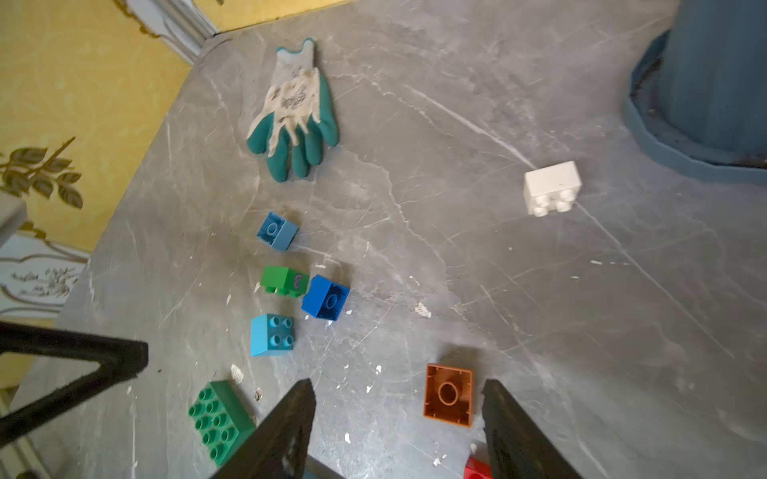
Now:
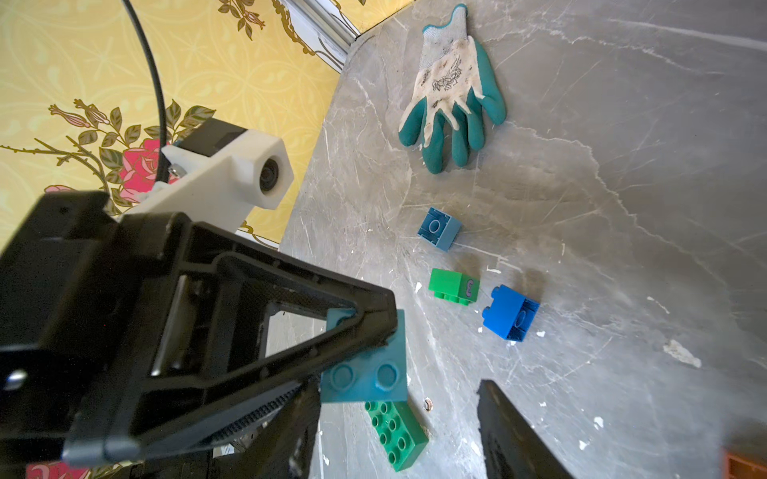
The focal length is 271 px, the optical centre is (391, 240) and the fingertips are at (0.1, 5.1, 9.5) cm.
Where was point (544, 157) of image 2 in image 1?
[361, 176]
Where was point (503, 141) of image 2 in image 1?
[335, 161]
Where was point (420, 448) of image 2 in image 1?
[245, 436]
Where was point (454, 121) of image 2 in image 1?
[295, 137]
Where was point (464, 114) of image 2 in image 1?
[303, 133]
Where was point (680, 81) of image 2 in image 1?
[434, 136]
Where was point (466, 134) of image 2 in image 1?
[304, 150]
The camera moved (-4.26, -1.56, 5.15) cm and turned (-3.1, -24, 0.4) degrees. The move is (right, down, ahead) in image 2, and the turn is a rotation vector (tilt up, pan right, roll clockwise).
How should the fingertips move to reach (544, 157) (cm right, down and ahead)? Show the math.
In image 1: (361, 176)
Lens distortion: small
With the camera's turn undone = (361, 176) rotated by (3.1, 24, -0.4) degrees = (477, 157)
Shift in x = 477 - 544 = -67 px
Pixels from centre = 477 - 391 = 86 px
Depth = (focal length * move right - pixels from centre * move ahead) / shift = (271 * (-4.26) - 86 * 5.15) / (-67) = (-1154.46 - 442.9) / (-67) = -1597.36 / (-67) = 23.8 cm
Right of the camera ≈ 13.5 cm
Down from the camera ≈ -6.8 cm
From the fingertips = (right, down, depth) - fingertips = (13.5, -6.8, 23.8) - (0.1, 5.1, 9.5) = (13.4, -11.9, 14.3) cm
Is that point where the fingertips would close? no
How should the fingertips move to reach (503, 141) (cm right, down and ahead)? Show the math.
In image 1: (335, 161)
Lens distortion: small
With the camera's turn undone = (335, 161) rotated by (3.1, 24, -0.4) degrees = (450, 144)
Shift in x = 450 - 503 = -53 px
Pixels from centre = 450 - 391 = 59 px
Depth = (focal length * move right - pixels from centre * move ahead) / shift = (271 * (-4.26) - 59 * 5.15) / (-53) = (-1154.46 - 303.85) / (-53) = -1458.31 / (-53) = 27.5 cm
Right of the camera ≈ 11.3 cm
Down from the camera ≈ -9.4 cm
From the fingertips = (right, down, depth) - fingertips = (11.3, -9.4, 27.5) - (0.1, 5.1, 9.5) = (11.2, -14.5, 18.0) cm
Is that point where the fingertips would close? no
